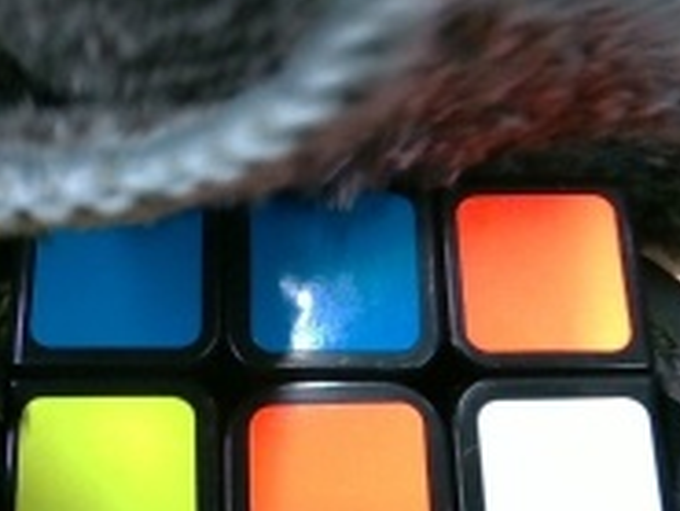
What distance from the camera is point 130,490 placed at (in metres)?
0.07

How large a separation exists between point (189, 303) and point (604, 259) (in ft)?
0.14

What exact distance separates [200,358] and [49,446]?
0.02 metres

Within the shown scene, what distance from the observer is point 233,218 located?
3.26 inches

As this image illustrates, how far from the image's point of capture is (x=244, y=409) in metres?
0.08

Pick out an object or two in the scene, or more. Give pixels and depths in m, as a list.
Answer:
- puzzle cube (332, 490): 0.076 m

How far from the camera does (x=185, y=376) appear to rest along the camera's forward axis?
0.256 ft

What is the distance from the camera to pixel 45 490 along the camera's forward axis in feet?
0.24

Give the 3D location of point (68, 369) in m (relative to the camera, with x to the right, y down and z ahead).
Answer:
(-0.027, 0.011, 0.077)

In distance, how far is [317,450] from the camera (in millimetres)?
77

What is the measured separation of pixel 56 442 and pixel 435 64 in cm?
5.1

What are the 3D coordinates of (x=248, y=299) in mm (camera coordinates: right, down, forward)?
(-10, 5, 81)

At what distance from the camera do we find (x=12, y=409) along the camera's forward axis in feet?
0.24

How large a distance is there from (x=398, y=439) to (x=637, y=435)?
0.077ft

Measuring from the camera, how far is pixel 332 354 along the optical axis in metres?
0.08
